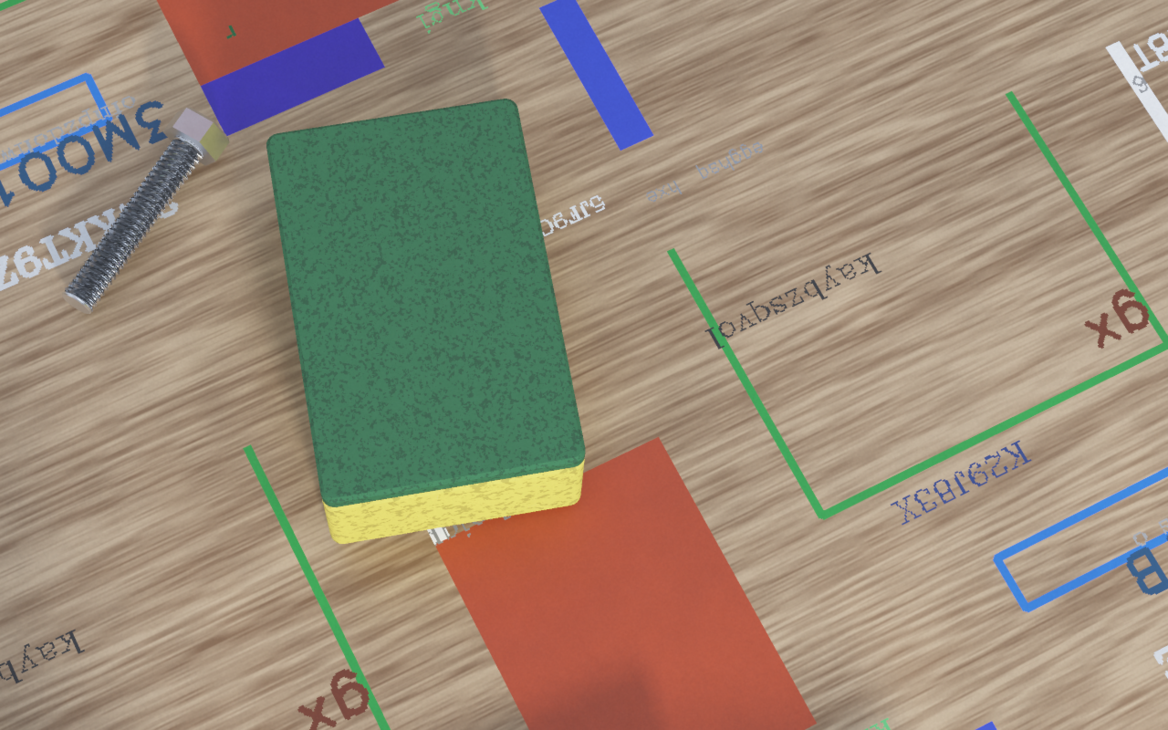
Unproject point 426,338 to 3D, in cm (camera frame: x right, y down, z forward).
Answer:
(-4.1, -0.7, 62.0)

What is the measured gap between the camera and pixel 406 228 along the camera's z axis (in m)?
0.63

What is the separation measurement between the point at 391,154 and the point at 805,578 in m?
0.16

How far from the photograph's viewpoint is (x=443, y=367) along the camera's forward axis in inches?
24.32

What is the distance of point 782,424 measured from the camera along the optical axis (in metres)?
0.66

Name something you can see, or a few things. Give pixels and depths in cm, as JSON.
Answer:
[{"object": "bolt", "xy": [147, 204], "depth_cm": 66.3}]

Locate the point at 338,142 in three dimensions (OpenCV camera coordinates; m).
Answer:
(-0.066, -0.060, 0.639)

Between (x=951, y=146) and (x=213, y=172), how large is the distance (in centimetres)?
21.3

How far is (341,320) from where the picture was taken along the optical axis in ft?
2.04

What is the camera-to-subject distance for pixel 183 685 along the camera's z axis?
0.63m

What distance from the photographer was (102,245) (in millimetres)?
658

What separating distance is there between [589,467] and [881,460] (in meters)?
0.08

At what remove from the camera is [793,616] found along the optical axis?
25.16 inches

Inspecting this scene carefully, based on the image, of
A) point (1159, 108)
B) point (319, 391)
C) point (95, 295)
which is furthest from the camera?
point (1159, 108)

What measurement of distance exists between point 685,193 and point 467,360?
99 millimetres

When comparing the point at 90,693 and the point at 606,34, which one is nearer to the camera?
the point at 90,693

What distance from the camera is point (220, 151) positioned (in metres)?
0.67
